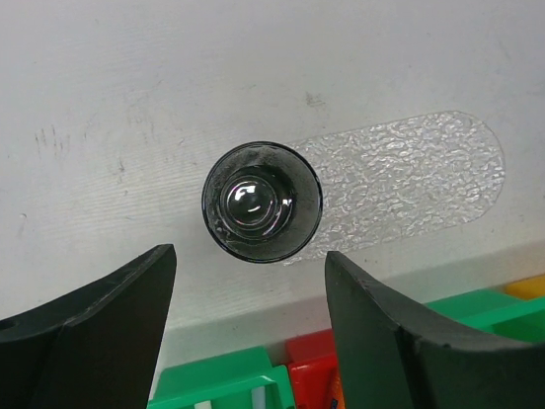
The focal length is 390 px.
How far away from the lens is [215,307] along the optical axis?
36.9 cm

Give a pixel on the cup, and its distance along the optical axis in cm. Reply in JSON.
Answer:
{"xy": [262, 203], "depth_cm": 34.1}

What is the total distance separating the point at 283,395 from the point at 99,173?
251 mm

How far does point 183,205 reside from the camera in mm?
364

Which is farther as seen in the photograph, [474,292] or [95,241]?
[474,292]

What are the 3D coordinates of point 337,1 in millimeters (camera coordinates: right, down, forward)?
(64, -201, 387)

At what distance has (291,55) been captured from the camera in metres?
0.380

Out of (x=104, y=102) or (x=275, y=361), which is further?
(x=275, y=361)

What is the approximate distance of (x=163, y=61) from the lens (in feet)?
1.184

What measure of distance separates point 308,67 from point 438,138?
15.3 cm

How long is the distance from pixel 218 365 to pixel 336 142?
0.237 metres

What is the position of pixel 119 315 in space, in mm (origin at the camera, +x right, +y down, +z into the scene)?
(-38, 28, 94)

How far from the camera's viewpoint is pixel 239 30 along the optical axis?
37.2cm

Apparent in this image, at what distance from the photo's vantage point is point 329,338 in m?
0.369

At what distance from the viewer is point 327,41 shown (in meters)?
0.386

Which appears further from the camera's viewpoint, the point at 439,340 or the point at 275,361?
the point at 275,361

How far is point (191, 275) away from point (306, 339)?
129mm

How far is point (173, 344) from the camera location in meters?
0.363
